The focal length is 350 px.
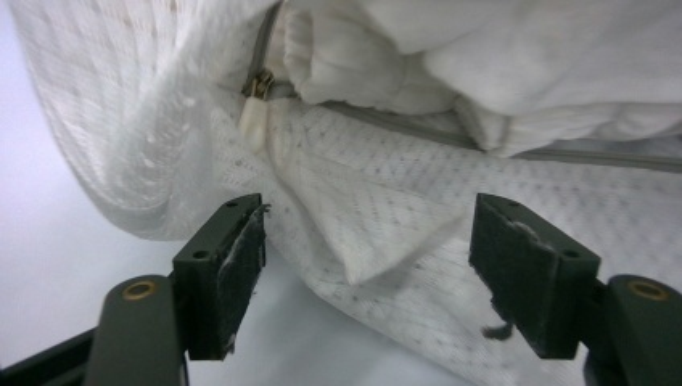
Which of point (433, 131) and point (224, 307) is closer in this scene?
point (224, 307)

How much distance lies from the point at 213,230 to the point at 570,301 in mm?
76

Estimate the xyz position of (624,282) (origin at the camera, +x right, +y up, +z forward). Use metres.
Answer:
(0.051, -0.016, 0.062)

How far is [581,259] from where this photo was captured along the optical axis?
65 mm

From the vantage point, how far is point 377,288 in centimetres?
11.2

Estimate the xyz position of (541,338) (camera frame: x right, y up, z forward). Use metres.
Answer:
(0.041, -0.029, 0.070)

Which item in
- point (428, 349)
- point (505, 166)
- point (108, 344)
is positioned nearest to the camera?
point (108, 344)

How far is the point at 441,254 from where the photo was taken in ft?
0.388

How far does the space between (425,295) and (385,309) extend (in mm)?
14

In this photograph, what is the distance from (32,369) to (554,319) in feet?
0.308

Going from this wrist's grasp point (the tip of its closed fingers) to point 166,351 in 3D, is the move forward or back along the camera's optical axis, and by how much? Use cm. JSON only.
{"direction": "back", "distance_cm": 6.1}

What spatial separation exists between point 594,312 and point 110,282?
0.149 m

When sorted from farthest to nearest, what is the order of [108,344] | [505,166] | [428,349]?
[505,166] > [428,349] > [108,344]

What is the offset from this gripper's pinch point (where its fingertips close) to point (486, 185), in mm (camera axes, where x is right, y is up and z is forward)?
(50, 11, 30)

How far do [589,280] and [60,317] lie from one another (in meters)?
0.161

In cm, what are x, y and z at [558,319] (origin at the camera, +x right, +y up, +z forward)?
(4.3, -2.5, 6.9)

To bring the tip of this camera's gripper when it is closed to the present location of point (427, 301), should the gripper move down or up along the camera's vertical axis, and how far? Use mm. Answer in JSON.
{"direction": "down", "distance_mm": 27}

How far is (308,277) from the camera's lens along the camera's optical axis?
11.5 cm

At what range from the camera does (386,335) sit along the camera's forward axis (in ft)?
0.349

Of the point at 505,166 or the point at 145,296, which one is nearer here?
the point at 145,296

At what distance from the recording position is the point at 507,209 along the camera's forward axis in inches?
3.36

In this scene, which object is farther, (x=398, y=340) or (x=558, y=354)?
(x=398, y=340)

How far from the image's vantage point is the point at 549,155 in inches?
5.68

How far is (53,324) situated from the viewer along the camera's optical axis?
0.122m

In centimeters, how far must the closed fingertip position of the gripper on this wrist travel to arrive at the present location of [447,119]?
7.3

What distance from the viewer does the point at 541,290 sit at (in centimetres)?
7.1
